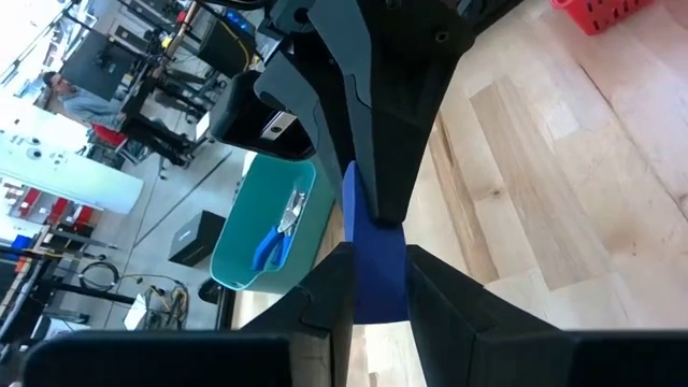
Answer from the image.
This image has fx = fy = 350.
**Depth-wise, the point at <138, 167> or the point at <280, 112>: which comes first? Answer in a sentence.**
Of the point at <138, 167> and the point at <280, 112>, the camera is closer to the point at <280, 112>.

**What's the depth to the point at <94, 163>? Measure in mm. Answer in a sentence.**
In this image, the depth of the point at <94, 163> is roughly 4389 millimetres.

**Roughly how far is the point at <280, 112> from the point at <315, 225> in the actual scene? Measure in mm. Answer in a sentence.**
A straight line from the point at <280, 112> to the point at <315, 225> would be 278 millimetres long.

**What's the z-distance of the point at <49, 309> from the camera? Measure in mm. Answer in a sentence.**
The point at <49, 309> is at a depth of 3023 millimetres.

